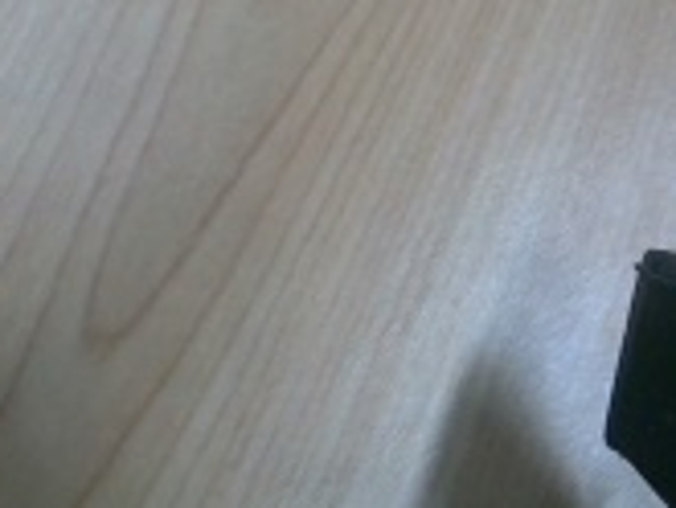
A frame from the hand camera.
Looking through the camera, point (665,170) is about 13.2 centimetres away.
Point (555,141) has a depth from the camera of 13.1 centimetres.
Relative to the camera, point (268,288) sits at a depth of 11.6 centimetres.
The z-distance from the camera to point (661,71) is 13.8 centimetres.
